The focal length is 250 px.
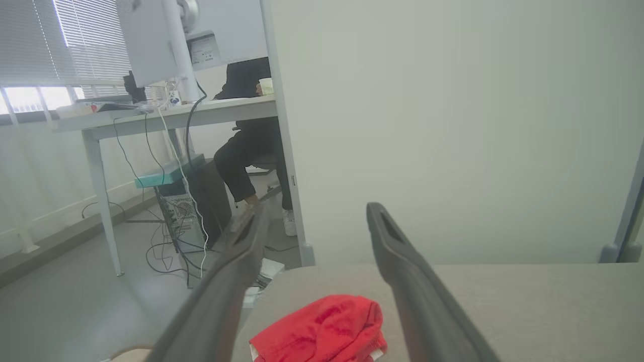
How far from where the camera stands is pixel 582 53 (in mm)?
552

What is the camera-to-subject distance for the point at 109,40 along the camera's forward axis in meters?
1.665

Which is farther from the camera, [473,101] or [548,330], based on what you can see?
[473,101]

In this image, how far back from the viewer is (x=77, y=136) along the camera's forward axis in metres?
1.842

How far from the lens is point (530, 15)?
55.1 cm

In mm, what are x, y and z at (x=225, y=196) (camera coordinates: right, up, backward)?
(-679, -25, -1722)

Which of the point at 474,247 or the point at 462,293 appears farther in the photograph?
the point at 474,247

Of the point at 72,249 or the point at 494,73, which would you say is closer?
the point at 494,73

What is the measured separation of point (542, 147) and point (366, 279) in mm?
610

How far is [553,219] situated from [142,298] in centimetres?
164.6

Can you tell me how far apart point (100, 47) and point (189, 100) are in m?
1.506

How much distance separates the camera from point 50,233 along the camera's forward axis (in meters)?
1.676

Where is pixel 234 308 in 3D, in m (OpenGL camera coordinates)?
(-0.025, -0.033, -0.069)

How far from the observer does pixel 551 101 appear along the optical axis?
1.981 ft

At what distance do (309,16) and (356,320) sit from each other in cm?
72.6

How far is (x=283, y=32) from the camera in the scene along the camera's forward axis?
67.5 centimetres

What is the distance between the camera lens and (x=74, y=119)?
946 mm

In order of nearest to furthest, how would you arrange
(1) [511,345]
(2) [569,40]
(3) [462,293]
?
(1) [511,345] → (3) [462,293] → (2) [569,40]

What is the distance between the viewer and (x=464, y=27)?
0.588 meters

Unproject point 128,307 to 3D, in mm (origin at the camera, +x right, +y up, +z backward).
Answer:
(-884, -524, -1083)

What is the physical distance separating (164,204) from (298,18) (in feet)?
3.664

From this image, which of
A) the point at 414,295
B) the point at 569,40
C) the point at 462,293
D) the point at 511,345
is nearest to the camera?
the point at 414,295

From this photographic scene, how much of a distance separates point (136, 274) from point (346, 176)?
1.307 m
